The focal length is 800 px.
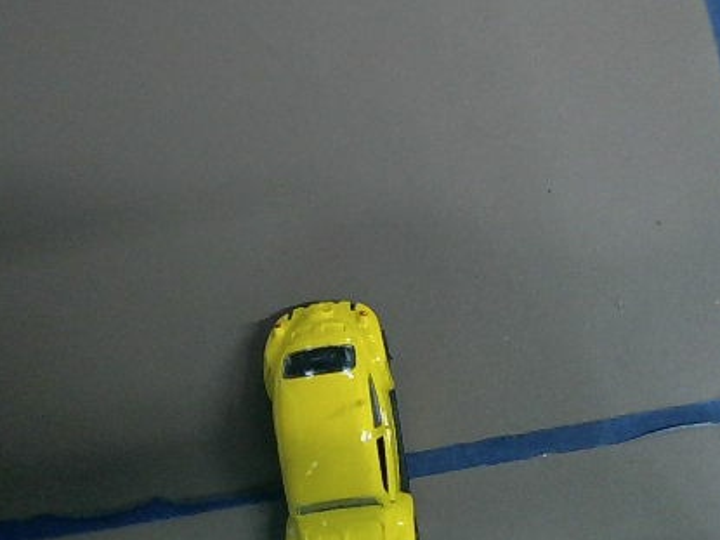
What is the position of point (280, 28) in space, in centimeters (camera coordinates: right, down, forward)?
(-3.3, -10.0, 32.9)

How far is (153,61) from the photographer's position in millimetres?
334

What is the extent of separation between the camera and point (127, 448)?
327 millimetres

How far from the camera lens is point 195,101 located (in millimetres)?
331

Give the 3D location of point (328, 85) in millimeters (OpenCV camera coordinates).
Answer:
(-13, -76, 325)

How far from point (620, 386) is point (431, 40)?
155mm

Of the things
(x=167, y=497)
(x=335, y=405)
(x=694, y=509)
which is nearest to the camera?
(x=335, y=405)

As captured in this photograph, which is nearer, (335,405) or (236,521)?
(335,405)

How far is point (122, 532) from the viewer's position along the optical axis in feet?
1.069

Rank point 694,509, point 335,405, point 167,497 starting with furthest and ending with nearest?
point 167,497
point 694,509
point 335,405

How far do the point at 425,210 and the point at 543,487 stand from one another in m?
0.115

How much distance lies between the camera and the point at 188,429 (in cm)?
32.5

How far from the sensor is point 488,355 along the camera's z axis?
313mm

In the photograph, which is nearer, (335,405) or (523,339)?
(335,405)

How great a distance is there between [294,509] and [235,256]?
0.102m

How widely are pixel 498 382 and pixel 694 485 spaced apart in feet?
0.266

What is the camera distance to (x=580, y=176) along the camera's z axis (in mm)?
312

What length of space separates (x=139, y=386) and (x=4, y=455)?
0.062 meters

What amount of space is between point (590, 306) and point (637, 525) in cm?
8.3

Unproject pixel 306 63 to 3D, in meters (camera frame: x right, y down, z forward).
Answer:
(-0.022, -0.085, 0.327)

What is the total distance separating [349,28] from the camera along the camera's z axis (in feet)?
1.068

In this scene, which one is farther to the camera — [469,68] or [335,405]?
[469,68]

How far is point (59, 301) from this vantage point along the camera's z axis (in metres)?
0.334
